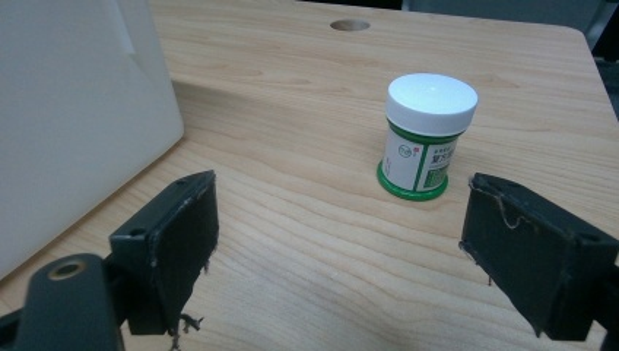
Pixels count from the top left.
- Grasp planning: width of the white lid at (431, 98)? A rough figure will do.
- ~4 centimetres
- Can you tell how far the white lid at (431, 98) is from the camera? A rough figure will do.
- ~14 centimetres
